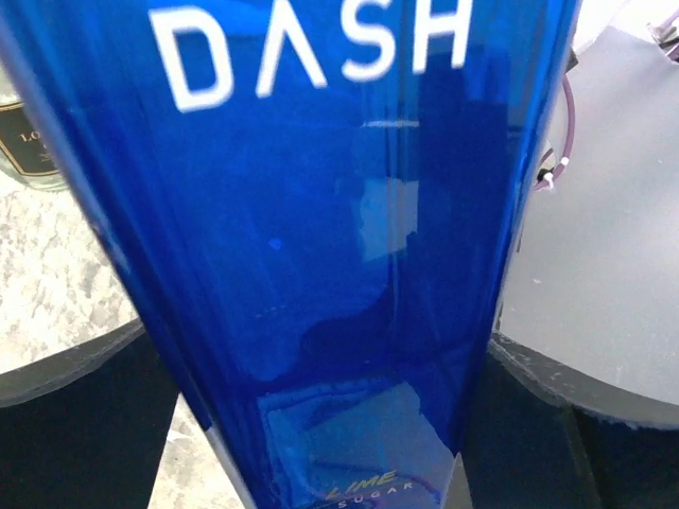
Query: In this image, is the point at <515, 294> over 0.84m away from the camera? Reply YES or NO.
Result: NO.
Query: Estimate the distance from the camera to the point at <616, 418>.
Result: 0.062m.
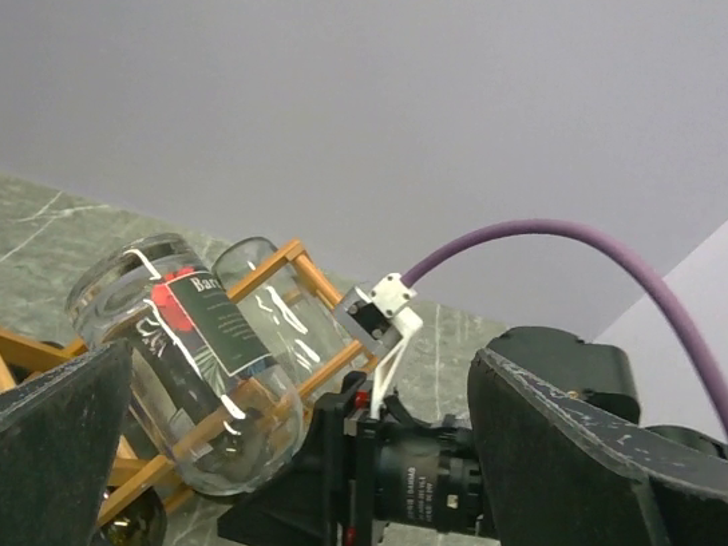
Query: In this image, is the point at <491, 23> over 1.5m away from the camera? Reply YES or NO.
Result: NO.
Query: Estimate the distance from the camera to the point at <30, 268>.
Result: 0.695m.
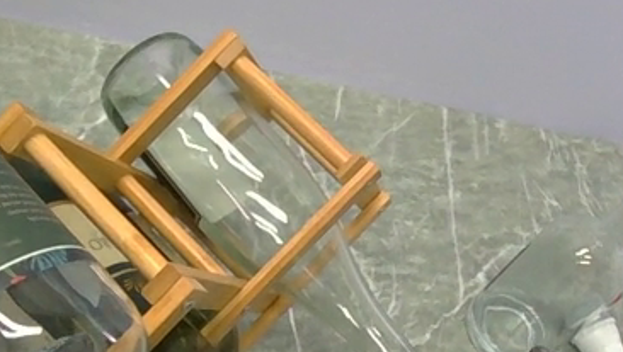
Query: In this image, is the point at <65, 155> over 1m away from the camera? Reply YES or NO.
Result: NO.
Query: Estimate the distance from the camera to the point at <278, 221>.
Result: 0.482m.
